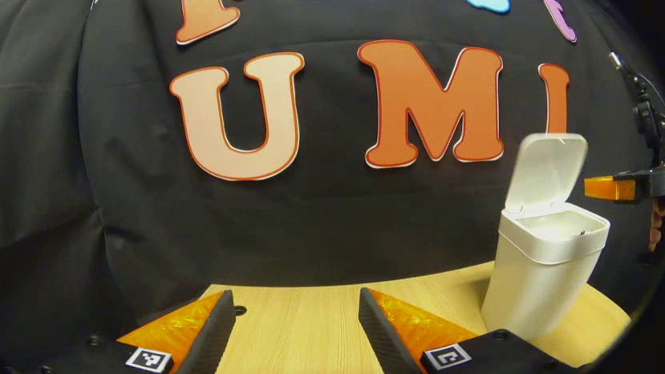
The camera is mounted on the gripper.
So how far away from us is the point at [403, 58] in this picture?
0.255 m
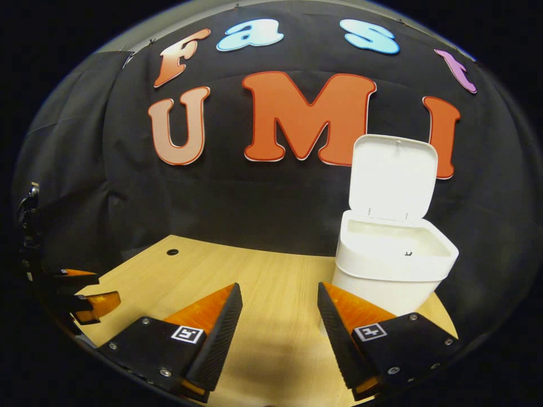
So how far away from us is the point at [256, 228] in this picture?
0.565 m
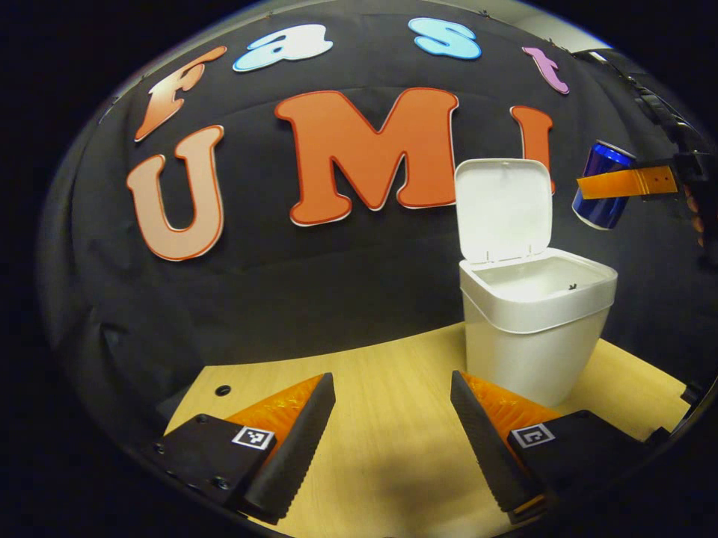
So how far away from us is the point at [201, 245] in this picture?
0.414 m
